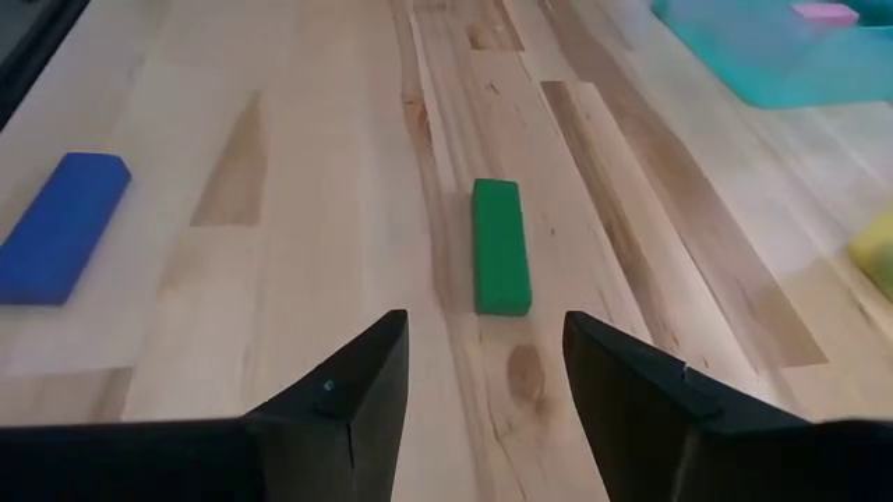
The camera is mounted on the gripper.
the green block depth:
0.209 m
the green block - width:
0.025 m
